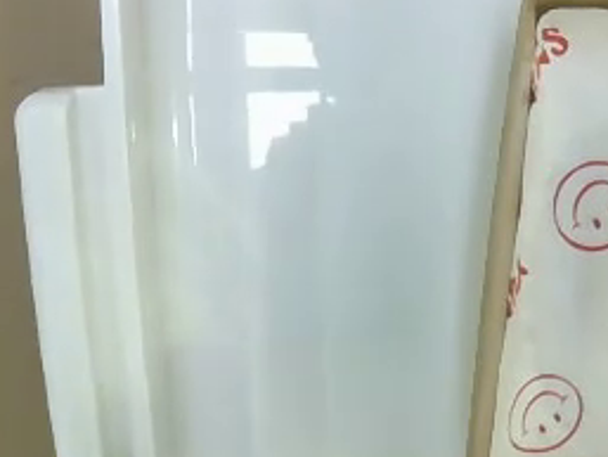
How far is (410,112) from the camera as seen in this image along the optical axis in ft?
0.52

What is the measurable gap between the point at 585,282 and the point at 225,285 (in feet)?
0.24

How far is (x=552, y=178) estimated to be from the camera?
0.526ft

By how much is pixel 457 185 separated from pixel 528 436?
5.6 centimetres

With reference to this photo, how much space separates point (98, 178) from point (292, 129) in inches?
1.51

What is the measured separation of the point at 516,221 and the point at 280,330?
51 mm

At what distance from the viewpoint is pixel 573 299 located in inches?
6.53

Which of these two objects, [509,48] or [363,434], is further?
[363,434]

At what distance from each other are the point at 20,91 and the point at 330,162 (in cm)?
6.3

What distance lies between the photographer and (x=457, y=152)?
0.526 feet

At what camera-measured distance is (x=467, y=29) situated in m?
0.15

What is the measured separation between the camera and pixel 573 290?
0.17 metres

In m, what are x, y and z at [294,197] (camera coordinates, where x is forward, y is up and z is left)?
(0.164, 0.006, 0.002)

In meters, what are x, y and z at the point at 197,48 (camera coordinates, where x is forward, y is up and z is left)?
(0.158, 0.034, 0.020)

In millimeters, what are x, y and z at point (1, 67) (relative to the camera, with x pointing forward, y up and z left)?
(163, 33, 61)

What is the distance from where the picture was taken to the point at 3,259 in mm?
173

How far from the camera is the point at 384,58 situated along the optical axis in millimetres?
157

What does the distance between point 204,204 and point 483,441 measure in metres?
0.07

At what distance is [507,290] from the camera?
166mm

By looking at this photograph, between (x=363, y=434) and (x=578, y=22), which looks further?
(x=363, y=434)

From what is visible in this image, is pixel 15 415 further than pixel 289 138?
Yes
